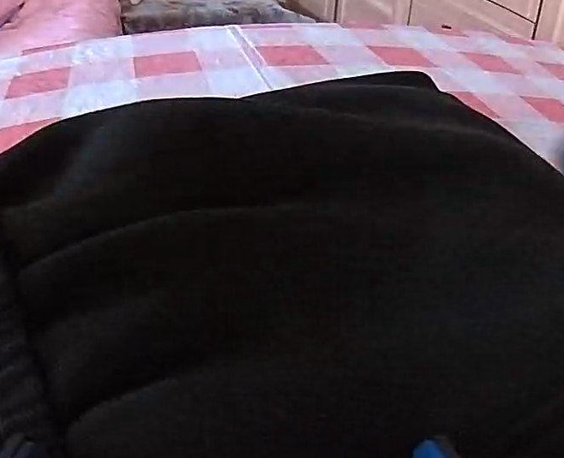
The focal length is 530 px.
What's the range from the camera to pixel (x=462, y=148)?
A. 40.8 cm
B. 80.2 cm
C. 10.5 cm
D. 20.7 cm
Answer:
D
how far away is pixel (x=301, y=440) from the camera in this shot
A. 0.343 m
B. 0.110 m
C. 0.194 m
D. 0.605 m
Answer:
B
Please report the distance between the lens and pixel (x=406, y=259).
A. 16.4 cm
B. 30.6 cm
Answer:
A
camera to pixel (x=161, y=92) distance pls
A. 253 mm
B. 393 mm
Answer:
B
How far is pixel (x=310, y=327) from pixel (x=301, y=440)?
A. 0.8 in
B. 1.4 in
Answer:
B
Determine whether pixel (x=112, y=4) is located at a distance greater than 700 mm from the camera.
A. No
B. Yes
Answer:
B
